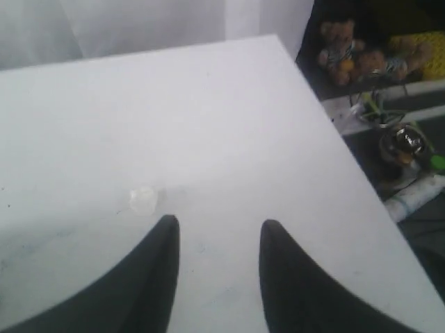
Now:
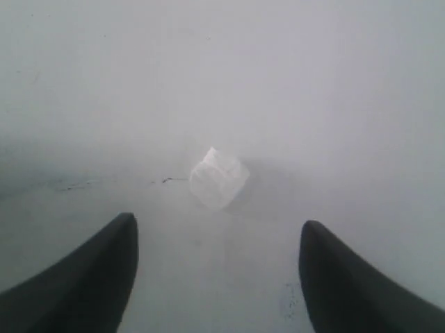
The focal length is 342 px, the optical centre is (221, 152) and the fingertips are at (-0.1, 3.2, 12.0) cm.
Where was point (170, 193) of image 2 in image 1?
[122, 217]
